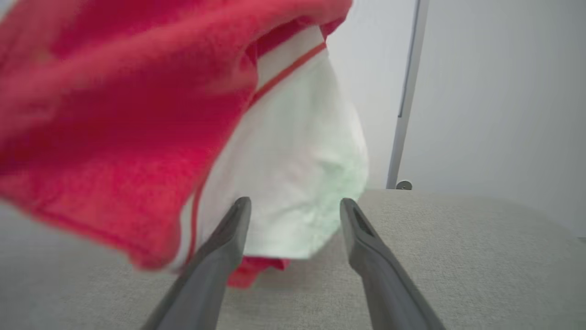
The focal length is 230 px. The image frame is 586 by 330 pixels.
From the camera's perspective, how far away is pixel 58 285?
23.5 centimetres

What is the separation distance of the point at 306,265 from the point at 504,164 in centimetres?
64.1

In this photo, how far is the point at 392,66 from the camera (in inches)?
20.05

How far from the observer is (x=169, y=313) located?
2.24 inches

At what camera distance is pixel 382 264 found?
7.0 cm

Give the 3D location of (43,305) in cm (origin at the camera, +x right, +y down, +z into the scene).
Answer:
(-25.1, 14.4, 21.4)

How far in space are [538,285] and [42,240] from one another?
61.5 cm

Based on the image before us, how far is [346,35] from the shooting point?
0.494 m

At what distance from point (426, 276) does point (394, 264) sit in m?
0.218

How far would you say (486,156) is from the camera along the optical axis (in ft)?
1.891

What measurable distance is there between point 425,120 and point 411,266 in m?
0.446

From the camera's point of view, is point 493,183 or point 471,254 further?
point 493,183

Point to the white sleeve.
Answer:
(297, 151)

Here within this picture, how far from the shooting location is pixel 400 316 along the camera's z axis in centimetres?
5.6

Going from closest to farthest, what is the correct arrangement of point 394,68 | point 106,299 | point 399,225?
point 106,299 < point 399,225 < point 394,68

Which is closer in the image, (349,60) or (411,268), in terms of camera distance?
(411,268)

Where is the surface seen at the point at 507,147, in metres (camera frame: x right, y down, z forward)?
(0.547, -0.043, 0.556)

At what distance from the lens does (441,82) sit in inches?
20.85
